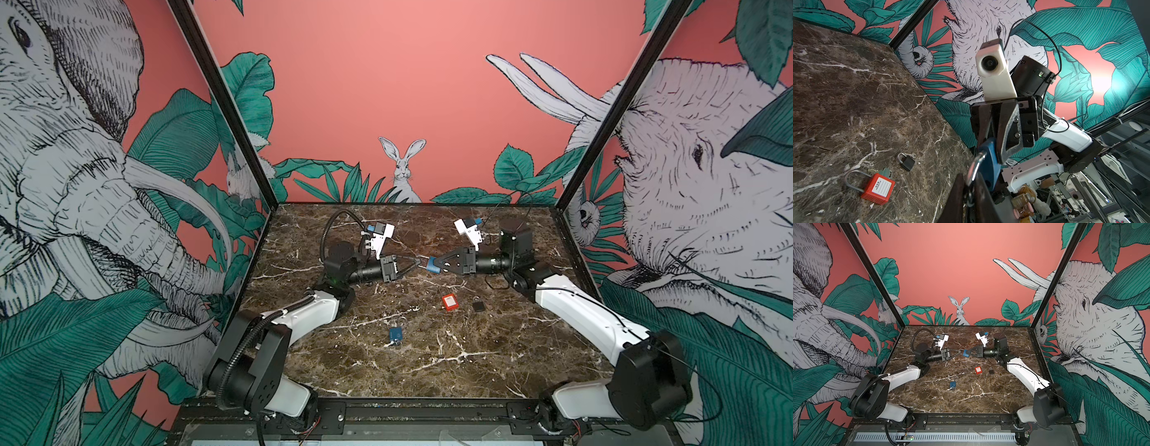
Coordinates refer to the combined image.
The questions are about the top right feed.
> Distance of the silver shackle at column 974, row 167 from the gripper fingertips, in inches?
0.5
